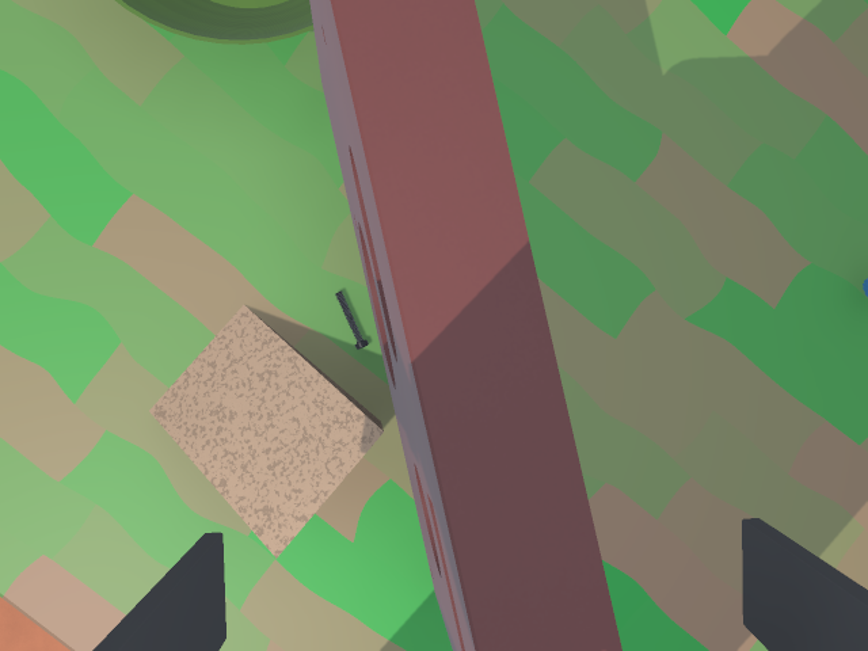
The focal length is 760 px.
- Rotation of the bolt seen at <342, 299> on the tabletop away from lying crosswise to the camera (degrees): 66
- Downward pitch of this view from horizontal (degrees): 84
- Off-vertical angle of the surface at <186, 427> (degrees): 58
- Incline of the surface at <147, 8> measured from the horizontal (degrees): 51
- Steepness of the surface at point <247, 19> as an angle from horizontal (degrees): 48
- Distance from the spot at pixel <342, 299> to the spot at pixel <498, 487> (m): 0.16
